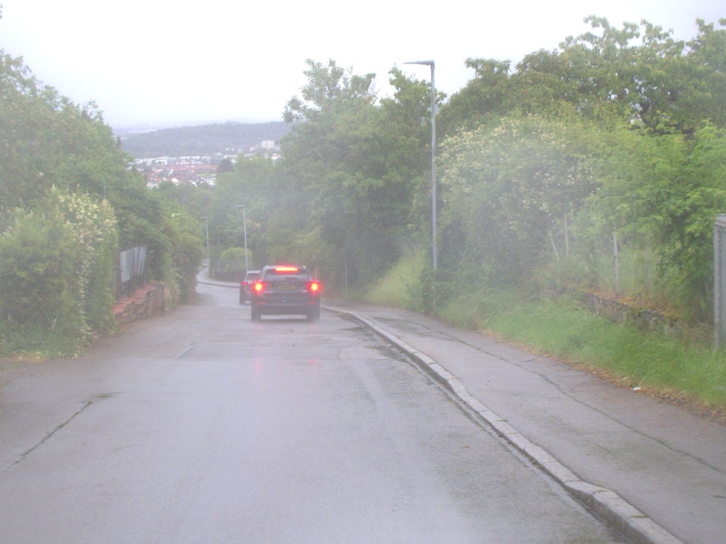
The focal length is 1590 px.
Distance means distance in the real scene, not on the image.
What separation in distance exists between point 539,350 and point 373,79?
145ft

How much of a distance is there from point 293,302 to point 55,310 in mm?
16205

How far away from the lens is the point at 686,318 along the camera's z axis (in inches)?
727

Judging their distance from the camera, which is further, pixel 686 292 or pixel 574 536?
pixel 686 292

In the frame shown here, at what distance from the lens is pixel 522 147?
1136 inches

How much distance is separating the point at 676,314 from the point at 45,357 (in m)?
9.20

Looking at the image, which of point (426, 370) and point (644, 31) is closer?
point (426, 370)

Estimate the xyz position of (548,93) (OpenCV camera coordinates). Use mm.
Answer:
(4242, -4042, 36427)

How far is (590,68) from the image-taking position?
37854 millimetres

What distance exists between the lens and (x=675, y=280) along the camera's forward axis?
17571mm

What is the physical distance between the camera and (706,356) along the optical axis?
16.1m

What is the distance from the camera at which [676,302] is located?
1924 cm

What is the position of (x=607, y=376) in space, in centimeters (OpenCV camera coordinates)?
(276, 118, 1805)

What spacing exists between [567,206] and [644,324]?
8.04 m

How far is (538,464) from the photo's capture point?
1195 centimetres

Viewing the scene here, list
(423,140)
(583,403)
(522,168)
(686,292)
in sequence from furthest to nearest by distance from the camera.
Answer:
1. (423,140)
2. (522,168)
3. (686,292)
4. (583,403)

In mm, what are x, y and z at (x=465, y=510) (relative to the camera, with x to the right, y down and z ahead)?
(629, 1461, 9832)

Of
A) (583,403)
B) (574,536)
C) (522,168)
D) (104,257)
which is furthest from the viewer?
(522,168)

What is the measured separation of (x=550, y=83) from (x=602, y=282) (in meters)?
13.4

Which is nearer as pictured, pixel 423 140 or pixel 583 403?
pixel 583 403

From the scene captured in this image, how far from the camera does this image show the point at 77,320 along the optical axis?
24258mm

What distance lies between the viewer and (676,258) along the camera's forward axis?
17963 mm

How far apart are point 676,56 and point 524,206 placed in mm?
11452
